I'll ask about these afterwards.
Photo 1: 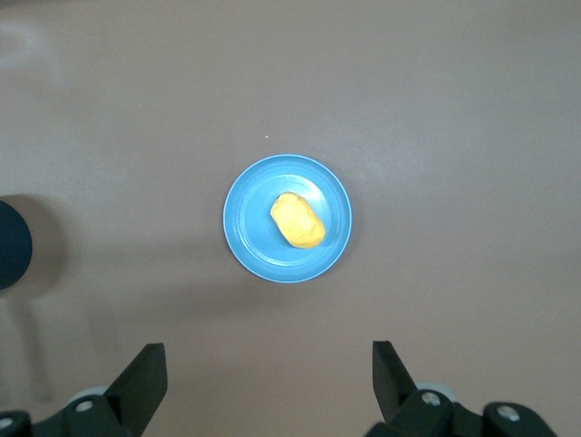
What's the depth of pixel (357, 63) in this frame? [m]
0.537m

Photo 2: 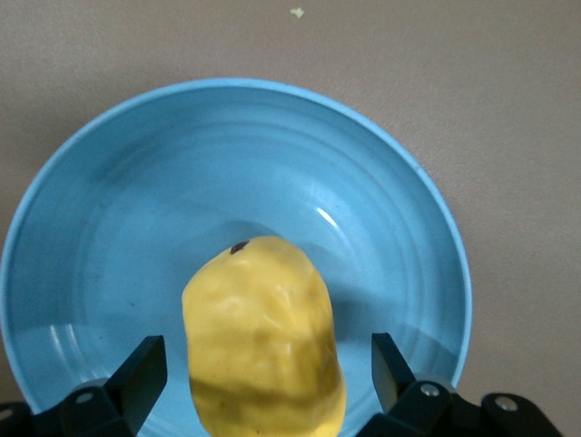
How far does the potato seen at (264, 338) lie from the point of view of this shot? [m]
0.115m

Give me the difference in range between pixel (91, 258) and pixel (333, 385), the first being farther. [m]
0.030m

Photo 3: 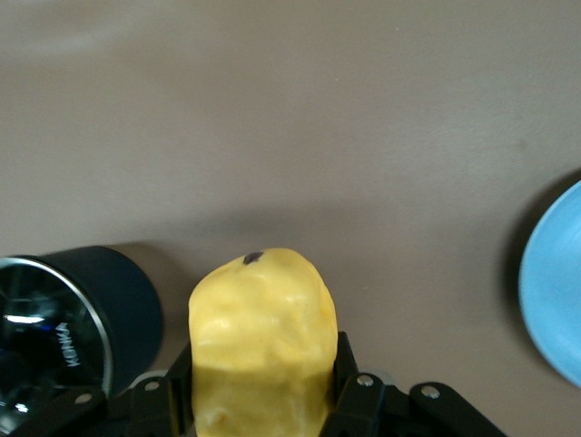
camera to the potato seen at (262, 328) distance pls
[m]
0.116m

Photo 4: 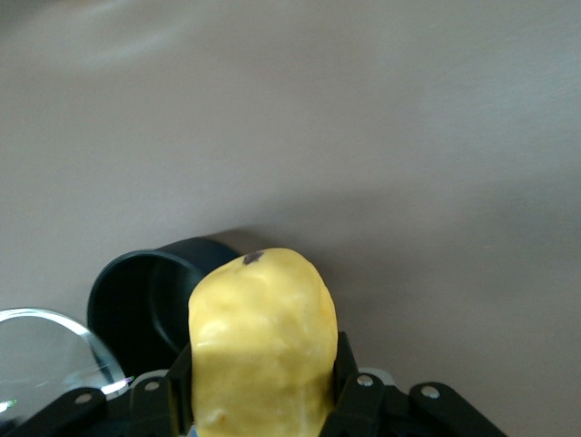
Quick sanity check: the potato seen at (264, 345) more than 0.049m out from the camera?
yes

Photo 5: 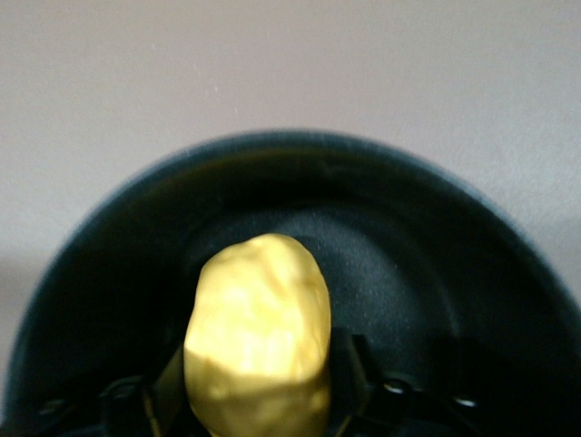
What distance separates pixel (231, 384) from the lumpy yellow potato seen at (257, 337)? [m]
0.018m

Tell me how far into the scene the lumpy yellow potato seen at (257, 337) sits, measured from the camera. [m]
0.125m

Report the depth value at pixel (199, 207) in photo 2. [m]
0.157m

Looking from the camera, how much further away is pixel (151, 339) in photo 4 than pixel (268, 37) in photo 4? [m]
0.074m

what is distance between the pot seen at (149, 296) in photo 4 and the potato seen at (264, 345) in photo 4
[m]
0.337m

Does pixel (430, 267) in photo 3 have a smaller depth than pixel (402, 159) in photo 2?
no

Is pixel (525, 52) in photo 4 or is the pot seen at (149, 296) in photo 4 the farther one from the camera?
the pot seen at (149, 296) in photo 4

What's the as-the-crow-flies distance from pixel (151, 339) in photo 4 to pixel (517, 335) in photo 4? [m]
0.373m

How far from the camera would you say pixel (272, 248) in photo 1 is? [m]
0.557m

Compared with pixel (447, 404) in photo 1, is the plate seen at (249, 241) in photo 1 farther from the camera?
yes

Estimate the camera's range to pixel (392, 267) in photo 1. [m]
0.557m

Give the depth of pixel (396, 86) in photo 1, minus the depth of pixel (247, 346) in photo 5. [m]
0.413m

